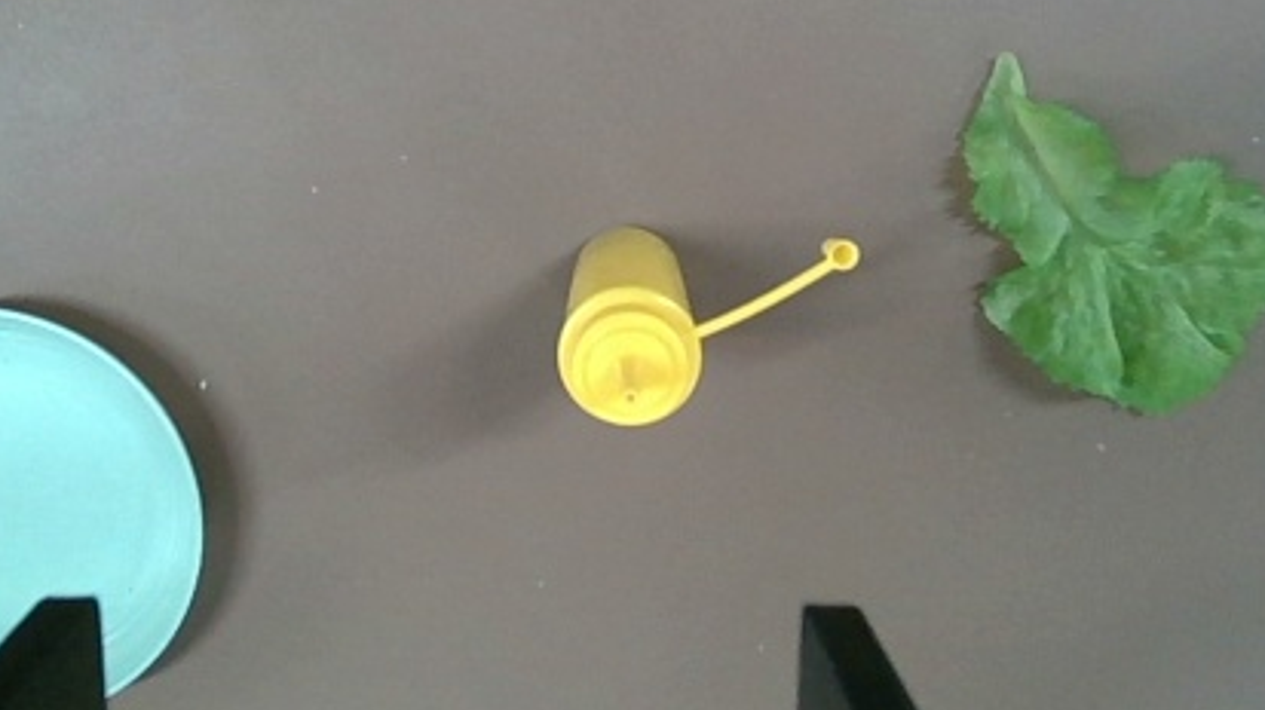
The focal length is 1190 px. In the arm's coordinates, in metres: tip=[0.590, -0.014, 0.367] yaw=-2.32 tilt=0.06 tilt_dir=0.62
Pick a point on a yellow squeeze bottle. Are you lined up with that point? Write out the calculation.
Yellow squeeze bottle: at (623, 335)
Going straight down, the gripper lands at: (560, 249)
Offset right in the image ~ 0.026 m
Offset up in the image ~ -0.007 m
Image right, in the arm's axes = (cos(yaw), sin(yaw)) = (cos(-2.32), sin(-2.32)) = (-0.681, -0.732)
Image up, in the arm's axes = (-sin(yaw), cos(yaw)) = (0.732, -0.681)
Move = offset right * image right + offset up * image up = 0.026 * (-0.681, -0.732) + (-0.007) * (0.732, -0.681) = (-0.023, -0.014) m
Goal = tip + move = (0.590, -0.014) + (-0.023, -0.014) = (0.567, -0.028) m
Length of the move = sqrt((-0.023)**2 + (-0.014)**2) = 0.027 m
Lined up (within 0.02 m)? 0.027 >= 0.02, so no
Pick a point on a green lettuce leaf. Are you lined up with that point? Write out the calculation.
Green lettuce leaf: at (1119, 267)
Going straight down, the gripper lands at: (560, 249)
Offset right in the image ~ 0.242 m
Offset up in the image ~ -0.009 m
Image right, in the arm's axes = (cos(yaw), sin(yaw)) = (cos(-2.32), sin(-2.32)) = (-0.681, -0.732)
Image up, in the arm's axes = (-sin(yaw), cos(yaw)) = (0.732, -0.681)
Move = offset right * image right + offset up * image up = 0.242 * (-0.681, -0.732) + (-0.009) * (0.732, -0.681) = (-0.171, -0.171) m
Goal = tip + move = (0.590, -0.014) + (-0.171, -0.171) = (0.419, -0.185) m
Length of the move = sqrt((-0.171)**2 + (-0.171)**2) = 0.242 m
Lined up (within 0.02 m)? 0.242 >= 0.02, so no
